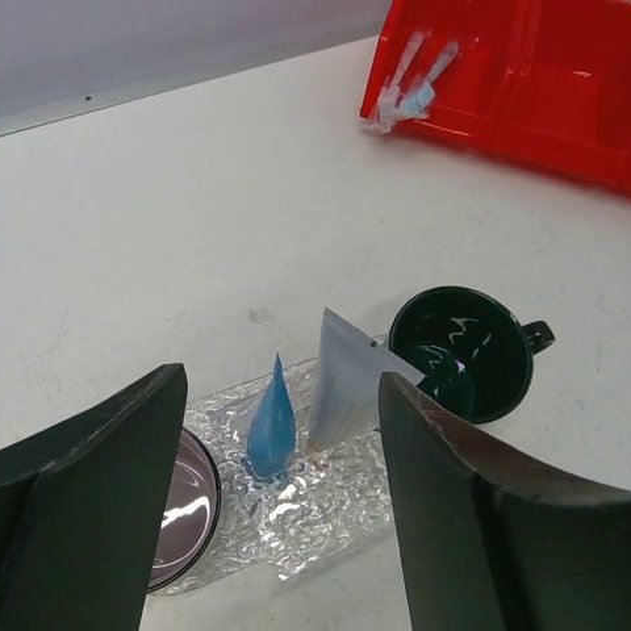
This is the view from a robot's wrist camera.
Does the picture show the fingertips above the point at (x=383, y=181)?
No.

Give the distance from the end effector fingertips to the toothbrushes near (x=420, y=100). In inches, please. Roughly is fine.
14 in.

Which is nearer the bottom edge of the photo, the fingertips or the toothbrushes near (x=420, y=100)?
The fingertips.

